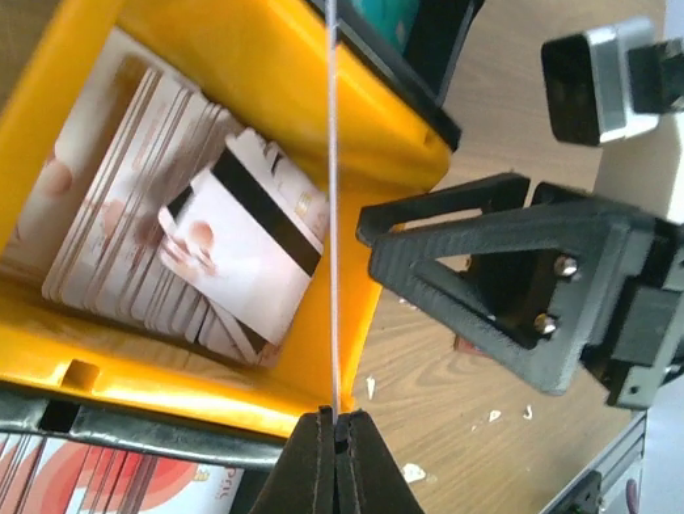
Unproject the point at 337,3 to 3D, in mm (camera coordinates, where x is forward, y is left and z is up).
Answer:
(151, 1, 74)

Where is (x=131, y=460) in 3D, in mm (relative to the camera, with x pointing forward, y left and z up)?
(190, 79, -77)

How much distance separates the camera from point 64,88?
0.106 metres

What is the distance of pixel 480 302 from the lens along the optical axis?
18.7 cm

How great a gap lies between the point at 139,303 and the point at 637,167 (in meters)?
0.190

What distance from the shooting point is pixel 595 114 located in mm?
188

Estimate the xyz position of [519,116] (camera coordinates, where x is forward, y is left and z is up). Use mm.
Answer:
(404, -139, 110)

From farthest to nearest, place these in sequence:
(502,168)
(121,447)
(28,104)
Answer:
1. (502,168)
2. (121,447)
3. (28,104)

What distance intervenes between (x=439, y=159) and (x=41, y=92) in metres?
0.135

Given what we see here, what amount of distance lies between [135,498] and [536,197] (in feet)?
0.663

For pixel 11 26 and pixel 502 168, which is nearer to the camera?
pixel 11 26

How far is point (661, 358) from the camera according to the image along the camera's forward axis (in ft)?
0.550

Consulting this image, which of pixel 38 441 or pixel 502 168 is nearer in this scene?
pixel 38 441

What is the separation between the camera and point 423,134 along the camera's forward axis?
0.612 ft

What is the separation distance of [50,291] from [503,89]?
33.7 centimetres

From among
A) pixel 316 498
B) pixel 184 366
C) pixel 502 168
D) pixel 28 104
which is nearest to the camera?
pixel 316 498

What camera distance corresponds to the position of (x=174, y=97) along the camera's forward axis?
183 millimetres

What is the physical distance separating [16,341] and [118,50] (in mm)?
111

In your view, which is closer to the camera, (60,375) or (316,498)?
(316,498)

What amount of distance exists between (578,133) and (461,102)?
0.506ft

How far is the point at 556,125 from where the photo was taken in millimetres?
216

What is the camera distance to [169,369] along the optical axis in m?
0.132

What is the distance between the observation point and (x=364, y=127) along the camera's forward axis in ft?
0.606
